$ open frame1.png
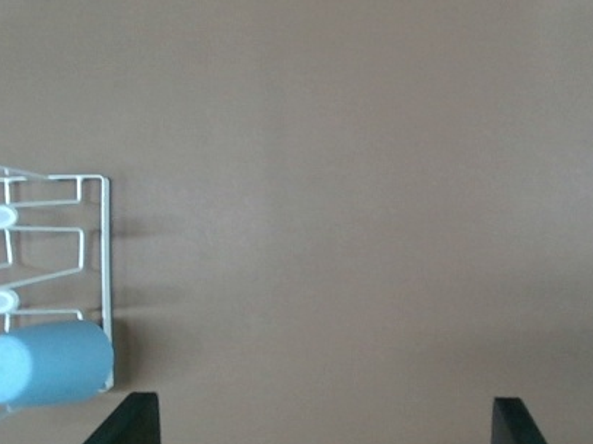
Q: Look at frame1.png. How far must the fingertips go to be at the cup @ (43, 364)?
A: 38.1 cm
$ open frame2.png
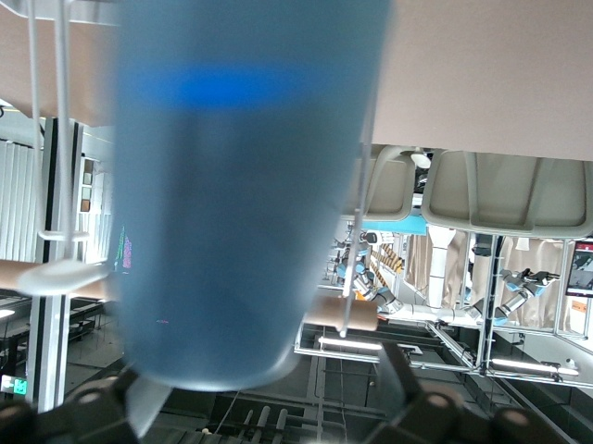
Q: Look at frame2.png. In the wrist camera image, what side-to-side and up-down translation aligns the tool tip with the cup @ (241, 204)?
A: 0.4 cm to the left / 7.4 cm up
